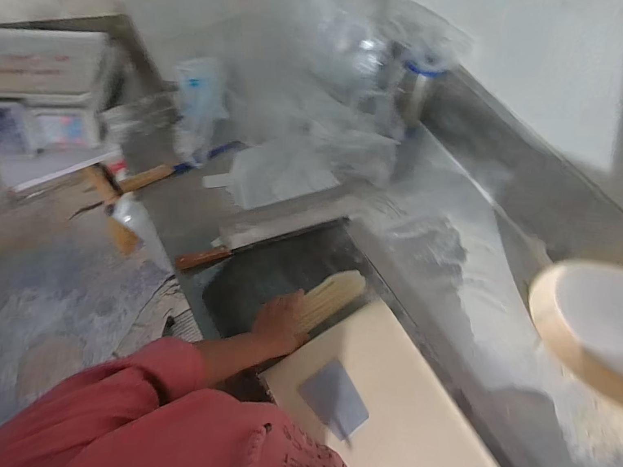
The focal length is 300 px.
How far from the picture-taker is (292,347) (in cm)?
55.1

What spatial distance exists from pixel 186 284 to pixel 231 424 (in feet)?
1.58

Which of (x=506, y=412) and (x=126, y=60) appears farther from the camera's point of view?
(x=126, y=60)

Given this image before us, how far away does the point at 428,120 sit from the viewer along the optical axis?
89.9 cm

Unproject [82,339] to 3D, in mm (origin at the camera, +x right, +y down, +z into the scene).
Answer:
(-1034, 478, 1368)

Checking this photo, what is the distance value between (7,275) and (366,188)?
6.113 feet

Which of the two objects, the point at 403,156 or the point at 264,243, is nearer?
the point at 264,243

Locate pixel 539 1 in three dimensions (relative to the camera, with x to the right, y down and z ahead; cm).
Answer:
(40.7, -41.6, 54.2)

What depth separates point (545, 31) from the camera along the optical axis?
0.56 meters

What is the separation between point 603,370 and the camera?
0.66 m

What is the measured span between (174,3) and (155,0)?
0.04 metres

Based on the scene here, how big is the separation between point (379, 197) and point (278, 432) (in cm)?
61.0

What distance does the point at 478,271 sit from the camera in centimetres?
75.2

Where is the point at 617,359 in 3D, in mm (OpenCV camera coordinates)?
(619, 255, 613)

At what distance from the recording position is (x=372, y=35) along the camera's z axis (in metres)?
0.73

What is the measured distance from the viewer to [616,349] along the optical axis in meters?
0.61

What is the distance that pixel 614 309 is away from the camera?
0.58m

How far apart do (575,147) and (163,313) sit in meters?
1.59

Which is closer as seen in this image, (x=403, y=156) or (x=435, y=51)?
(x=435, y=51)

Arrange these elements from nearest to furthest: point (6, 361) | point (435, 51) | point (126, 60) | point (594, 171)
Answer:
point (594, 171)
point (435, 51)
point (126, 60)
point (6, 361)

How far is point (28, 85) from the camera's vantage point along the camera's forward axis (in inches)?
32.46

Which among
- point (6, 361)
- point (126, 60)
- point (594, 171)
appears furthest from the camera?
point (6, 361)

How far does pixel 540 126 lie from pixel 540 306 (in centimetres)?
39.8
